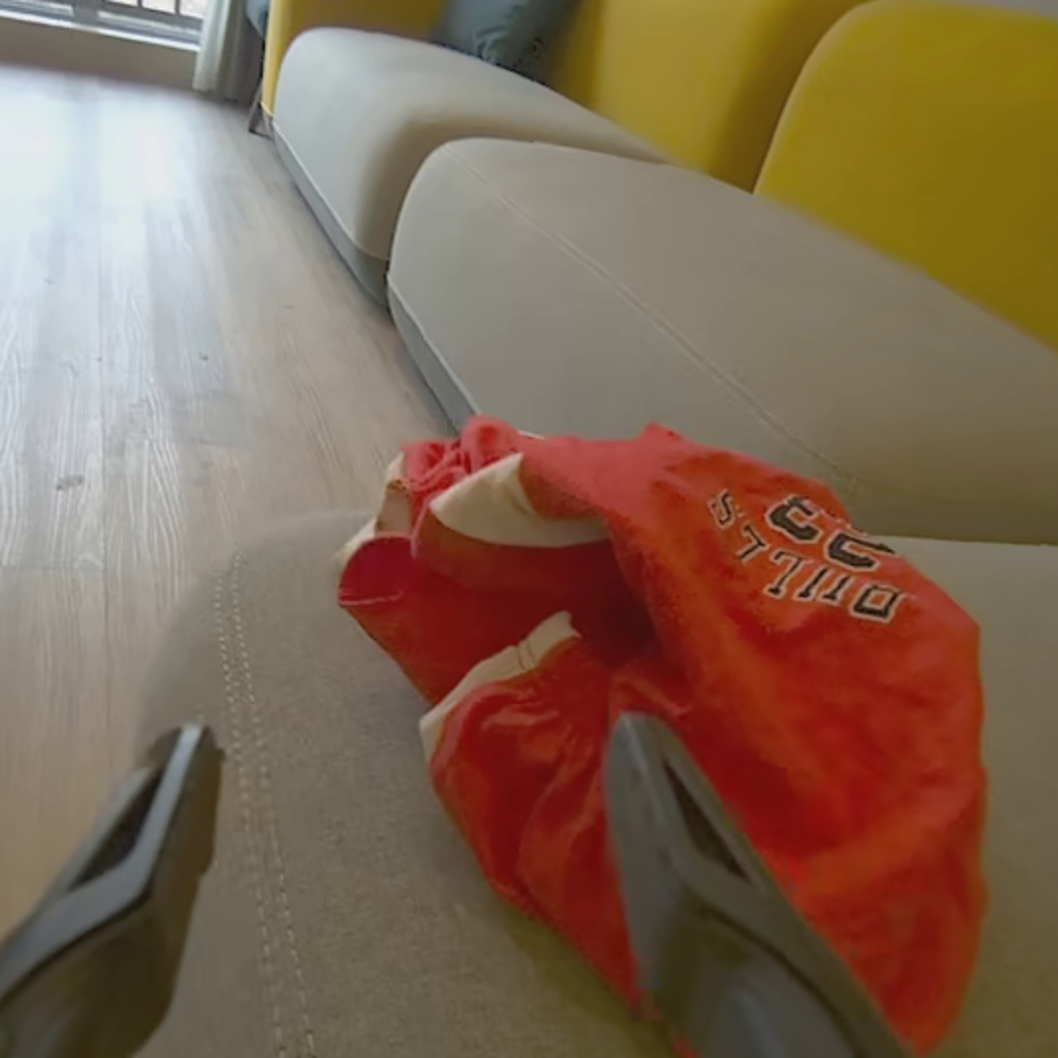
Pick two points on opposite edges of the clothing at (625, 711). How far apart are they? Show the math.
Real size ≈ 15.2 cm
Edges: (406, 675), (985, 771)
Apparent size = √((985 − 406)² + (771 − 675)²) = 587 px
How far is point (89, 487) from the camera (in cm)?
108.9
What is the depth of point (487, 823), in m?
0.248
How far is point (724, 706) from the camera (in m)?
0.221
